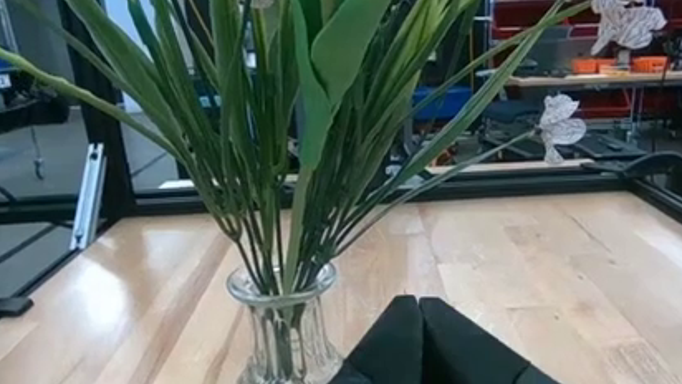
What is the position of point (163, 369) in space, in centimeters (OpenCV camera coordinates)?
(-13.7, 13.7, 40.9)

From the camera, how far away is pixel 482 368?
71 millimetres

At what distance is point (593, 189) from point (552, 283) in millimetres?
308

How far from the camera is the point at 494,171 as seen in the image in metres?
0.811

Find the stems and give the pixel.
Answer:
(250, 172)

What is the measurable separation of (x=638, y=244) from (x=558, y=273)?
12.2 centimetres

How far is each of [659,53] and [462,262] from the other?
302.4 centimetres

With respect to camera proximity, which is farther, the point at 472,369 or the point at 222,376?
the point at 222,376

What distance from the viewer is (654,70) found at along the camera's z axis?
2.782 metres

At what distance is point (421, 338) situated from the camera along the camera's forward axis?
82mm

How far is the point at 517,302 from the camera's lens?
1.530ft

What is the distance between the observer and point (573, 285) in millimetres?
485

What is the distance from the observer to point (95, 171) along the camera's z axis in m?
0.722

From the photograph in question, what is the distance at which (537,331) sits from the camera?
1.371 feet

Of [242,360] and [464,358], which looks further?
[242,360]

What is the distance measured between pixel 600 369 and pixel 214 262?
40.5cm

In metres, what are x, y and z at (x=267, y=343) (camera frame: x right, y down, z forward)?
(-0.034, 0.071, 0.247)

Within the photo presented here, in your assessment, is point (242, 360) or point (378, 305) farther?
point (378, 305)
